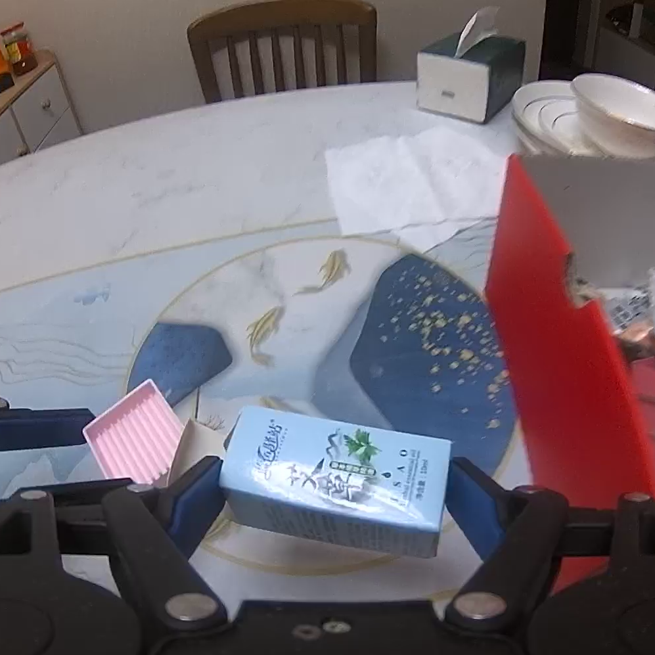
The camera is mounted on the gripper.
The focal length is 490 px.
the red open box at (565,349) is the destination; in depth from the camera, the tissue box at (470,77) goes closer
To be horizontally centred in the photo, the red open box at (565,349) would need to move left.
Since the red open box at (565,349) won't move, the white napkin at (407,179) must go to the right in the image to meet it.
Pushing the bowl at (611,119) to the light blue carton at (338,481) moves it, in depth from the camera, closer
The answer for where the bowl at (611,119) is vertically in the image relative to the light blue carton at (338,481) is up.
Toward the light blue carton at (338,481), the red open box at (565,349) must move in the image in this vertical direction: down.
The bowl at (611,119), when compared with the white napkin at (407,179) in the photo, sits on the right.
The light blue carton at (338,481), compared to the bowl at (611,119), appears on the left side in the image.
